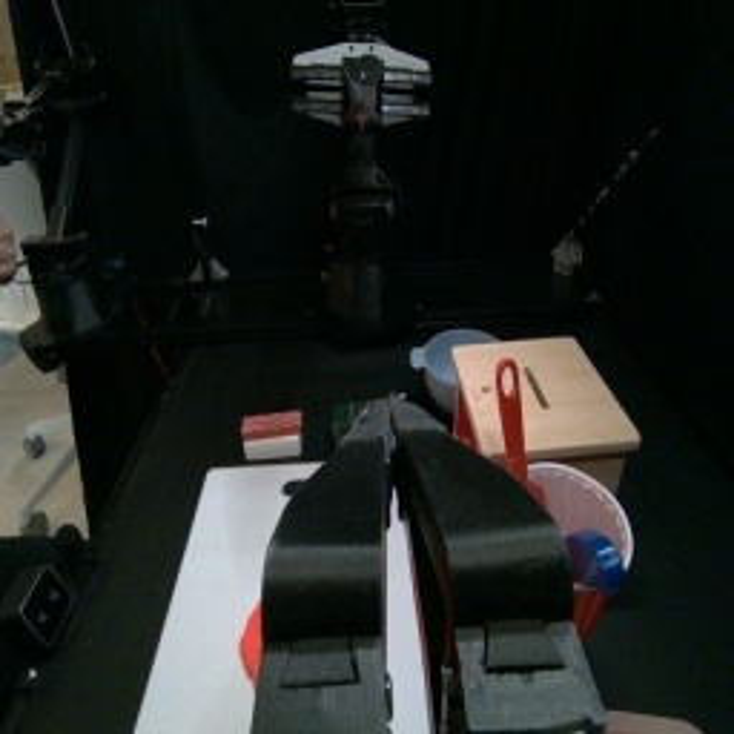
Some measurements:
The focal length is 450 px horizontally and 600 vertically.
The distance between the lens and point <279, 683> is 0.07 m.
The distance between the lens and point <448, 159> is 0.90 m.
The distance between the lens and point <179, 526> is 0.53 m.
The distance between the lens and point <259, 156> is 0.88 m.
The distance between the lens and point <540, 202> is 0.94 m.
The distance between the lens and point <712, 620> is 0.42 m.
